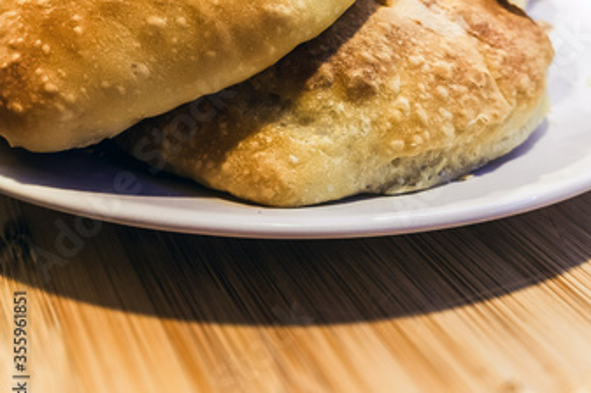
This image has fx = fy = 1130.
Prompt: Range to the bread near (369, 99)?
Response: 0.322 m

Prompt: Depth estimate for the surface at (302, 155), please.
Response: 0.313 m

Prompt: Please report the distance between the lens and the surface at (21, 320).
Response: 0.290 m

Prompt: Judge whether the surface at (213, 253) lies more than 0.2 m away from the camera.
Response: Yes

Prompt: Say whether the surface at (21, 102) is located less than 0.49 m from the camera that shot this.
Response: Yes

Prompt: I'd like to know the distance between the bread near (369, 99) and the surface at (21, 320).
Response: 0.111 m

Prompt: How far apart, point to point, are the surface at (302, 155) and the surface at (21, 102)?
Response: 0.078 m

